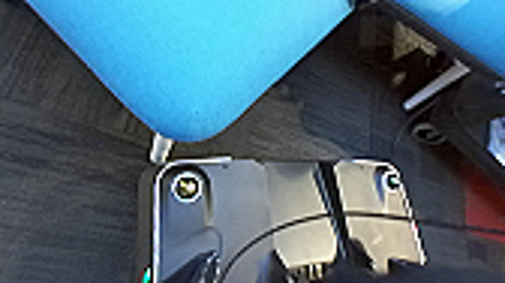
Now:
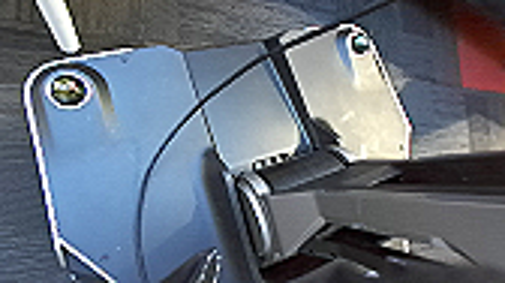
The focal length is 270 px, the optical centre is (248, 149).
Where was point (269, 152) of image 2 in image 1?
[313, 258]
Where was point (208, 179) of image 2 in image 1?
[272, 276]
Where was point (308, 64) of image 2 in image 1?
[352, 190]
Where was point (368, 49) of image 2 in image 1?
[398, 187]
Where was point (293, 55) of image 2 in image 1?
[342, 181]
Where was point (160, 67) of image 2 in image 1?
[249, 177]
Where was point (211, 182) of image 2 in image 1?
[274, 280]
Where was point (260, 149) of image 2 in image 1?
[306, 254]
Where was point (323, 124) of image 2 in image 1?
[358, 245]
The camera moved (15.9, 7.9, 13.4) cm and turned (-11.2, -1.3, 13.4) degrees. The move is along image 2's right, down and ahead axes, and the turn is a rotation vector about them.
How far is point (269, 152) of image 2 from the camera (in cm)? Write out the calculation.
Match in image 1: (313, 258)
Lens distortion: small
Corrected for the turn = (313, 258) rotated by (11.2, 1.3, -13.4) degrees = (333, 184)
Parallax in x = 333 - 269 = 64 px
Pixels from centre = 333 - 248 = 85 px
Depth = (focal length × move right - pixels from centre × move ahead) / parallax = (270 × 15.9 - 85 × 13.4) / 64 = (4293 - 1139) / 64 = 3154 / 64 = 49.3 cm
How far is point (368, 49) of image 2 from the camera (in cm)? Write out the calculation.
Match in image 1: (398, 187)
Lens distortion: small
Corrected for the turn = (398, 187) rotated by (11.2, 1.3, -13.4) degrees = (405, 97)
Parallax in y = 97 - 49 = 48 px
Pixels from centre = 97 - 149 = -52 px
Depth = (focal length × move down - pixels from centre × move ahead) / parallax = (270 × 7.9 - (-52) × 13.4) / 48 = (2133 - (-696.8)) / 48 = 2829.8 / 48 = 59.0 cm
